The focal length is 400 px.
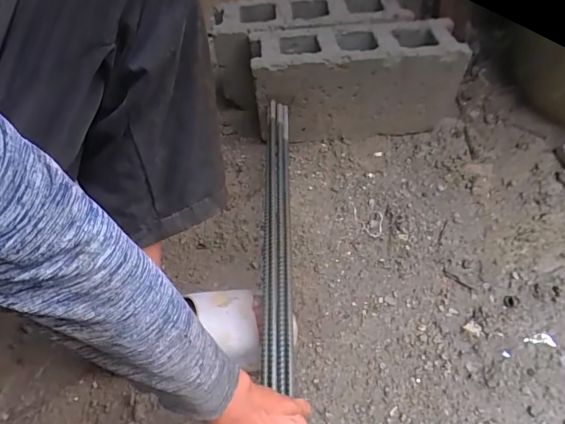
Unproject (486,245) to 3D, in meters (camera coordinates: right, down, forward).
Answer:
(0.342, 0.057, 0.673)

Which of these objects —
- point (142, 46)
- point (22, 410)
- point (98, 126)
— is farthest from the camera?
point (22, 410)

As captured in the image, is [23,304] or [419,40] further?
[419,40]

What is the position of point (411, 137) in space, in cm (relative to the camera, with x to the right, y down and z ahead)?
(26.7, -15.4, 83.2)

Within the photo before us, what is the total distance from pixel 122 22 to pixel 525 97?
833 millimetres

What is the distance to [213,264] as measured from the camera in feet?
2.252

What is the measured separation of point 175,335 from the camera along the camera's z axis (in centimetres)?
33.8

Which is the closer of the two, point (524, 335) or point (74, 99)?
point (74, 99)

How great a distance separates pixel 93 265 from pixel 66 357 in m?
0.419

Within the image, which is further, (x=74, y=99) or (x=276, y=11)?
(x=276, y=11)

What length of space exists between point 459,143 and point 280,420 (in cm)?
63.4

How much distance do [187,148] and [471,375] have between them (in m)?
0.489

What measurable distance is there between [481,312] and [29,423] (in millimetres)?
660

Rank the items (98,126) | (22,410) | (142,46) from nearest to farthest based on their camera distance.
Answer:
(142,46) < (98,126) < (22,410)

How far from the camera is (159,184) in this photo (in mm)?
429

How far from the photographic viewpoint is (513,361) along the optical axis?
562 millimetres

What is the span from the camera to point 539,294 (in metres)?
0.612

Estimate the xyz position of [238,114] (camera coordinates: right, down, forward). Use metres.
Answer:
(-0.098, -0.216, 0.890)

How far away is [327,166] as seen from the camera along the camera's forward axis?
793 mm

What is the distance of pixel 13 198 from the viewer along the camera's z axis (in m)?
0.230

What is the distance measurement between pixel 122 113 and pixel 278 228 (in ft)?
1.081

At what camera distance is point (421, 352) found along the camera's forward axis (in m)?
0.580

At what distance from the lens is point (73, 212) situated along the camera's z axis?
0.263 meters
